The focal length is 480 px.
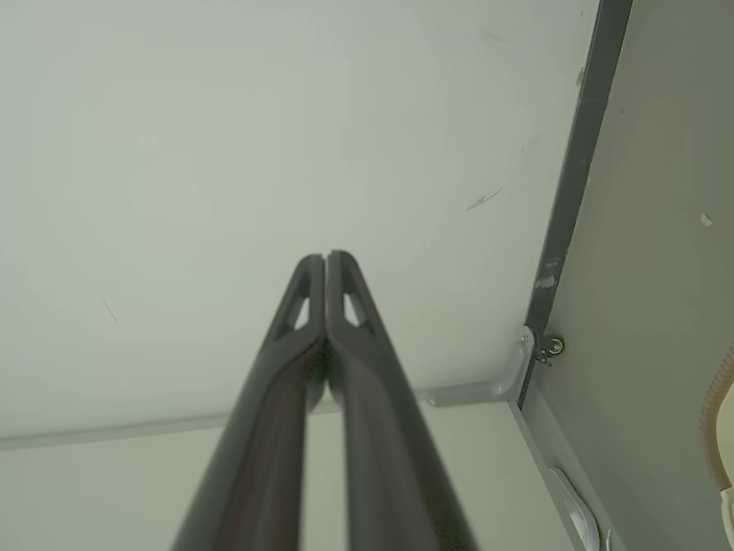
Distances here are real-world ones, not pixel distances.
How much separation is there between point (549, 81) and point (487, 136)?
0.11 meters

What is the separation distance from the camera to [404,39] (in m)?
0.61

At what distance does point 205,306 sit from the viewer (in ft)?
2.76

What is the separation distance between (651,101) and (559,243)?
299 mm

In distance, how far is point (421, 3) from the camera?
59.1 cm

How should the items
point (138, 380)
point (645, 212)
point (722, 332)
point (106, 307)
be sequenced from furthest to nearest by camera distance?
point (138, 380), point (106, 307), point (645, 212), point (722, 332)

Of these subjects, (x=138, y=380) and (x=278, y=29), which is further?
(x=138, y=380)

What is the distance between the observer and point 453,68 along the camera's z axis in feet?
2.14

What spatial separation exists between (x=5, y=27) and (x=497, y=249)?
0.80 meters

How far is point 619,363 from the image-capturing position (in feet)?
2.66

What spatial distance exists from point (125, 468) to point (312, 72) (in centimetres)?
84.8

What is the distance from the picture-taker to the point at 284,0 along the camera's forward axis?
0.55m

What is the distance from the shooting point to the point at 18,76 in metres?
0.54

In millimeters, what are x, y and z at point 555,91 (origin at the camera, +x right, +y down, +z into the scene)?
(267, -263, 704)

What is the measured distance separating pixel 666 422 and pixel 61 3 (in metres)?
0.96

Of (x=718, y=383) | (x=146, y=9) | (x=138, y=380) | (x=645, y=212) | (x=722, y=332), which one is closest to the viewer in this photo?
(x=718, y=383)

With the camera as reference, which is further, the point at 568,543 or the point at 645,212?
the point at 568,543

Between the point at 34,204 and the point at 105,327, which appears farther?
the point at 105,327

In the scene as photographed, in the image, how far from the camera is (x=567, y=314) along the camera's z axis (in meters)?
0.94

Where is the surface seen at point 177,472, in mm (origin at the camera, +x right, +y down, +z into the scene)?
(-378, 397, 937)

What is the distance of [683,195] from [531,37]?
0.28 m

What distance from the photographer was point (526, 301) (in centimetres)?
98.1

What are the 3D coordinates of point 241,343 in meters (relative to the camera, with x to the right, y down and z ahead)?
(-0.243, 0.131, 0.915)
